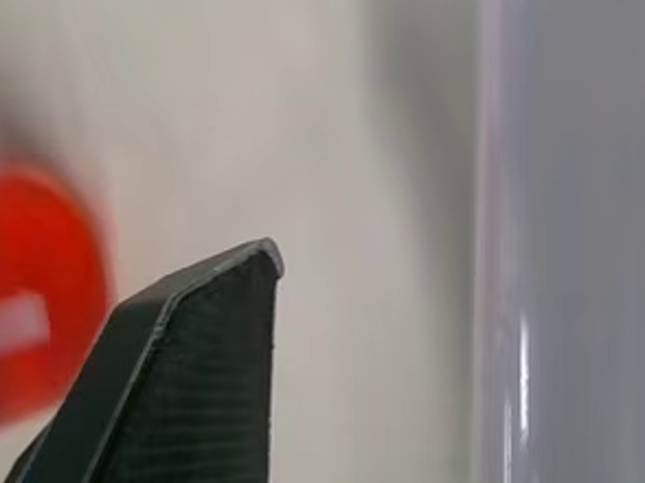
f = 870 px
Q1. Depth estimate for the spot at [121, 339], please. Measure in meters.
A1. Approximately 0.078 m.

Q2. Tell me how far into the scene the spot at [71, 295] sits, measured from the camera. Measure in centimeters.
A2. Approximately 22.9 cm.

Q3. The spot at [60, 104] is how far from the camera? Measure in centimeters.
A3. Approximately 23.3 cm.

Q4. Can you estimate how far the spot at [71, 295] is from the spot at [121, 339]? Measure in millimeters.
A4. Approximately 158 mm.

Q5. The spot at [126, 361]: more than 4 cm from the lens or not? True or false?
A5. True.

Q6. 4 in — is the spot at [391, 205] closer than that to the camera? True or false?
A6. False.

